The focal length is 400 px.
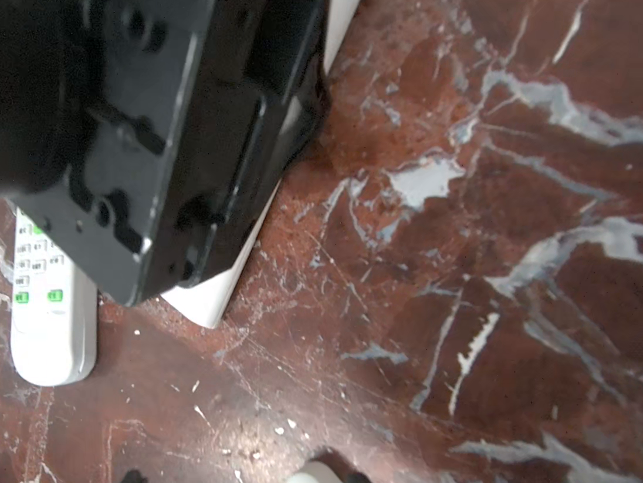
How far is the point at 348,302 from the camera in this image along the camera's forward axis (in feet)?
0.481

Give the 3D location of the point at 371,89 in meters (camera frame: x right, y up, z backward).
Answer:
(0.016, 0.051, -0.154)

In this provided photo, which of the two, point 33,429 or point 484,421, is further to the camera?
point 33,429

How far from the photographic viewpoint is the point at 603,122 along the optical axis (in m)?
0.130

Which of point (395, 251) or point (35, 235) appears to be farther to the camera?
point (35, 235)

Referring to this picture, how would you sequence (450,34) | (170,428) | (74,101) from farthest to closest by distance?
(170,428), (450,34), (74,101)

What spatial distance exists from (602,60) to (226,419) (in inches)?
6.53

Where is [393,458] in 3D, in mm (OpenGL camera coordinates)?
(22, -67, -135)

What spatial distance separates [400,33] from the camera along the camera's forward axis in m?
0.152

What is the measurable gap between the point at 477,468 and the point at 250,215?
3.89 inches

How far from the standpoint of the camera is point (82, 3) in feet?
0.200

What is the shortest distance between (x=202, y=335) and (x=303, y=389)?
5.1cm

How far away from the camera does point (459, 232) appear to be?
5.42 inches

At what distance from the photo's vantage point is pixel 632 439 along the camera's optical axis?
0.118m

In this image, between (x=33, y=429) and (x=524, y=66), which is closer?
(x=524, y=66)

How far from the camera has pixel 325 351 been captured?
0.484ft

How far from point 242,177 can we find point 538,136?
0.095 m

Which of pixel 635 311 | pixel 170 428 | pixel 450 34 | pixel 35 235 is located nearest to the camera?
pixel 635 311

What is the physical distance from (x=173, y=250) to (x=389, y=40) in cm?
11.5

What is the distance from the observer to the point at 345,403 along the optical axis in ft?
0.468

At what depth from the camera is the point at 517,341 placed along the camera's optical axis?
0.129 meters

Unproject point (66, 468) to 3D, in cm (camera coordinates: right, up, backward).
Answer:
(-13.9, -11.6, -18.7)

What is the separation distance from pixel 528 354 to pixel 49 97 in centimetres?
13.4
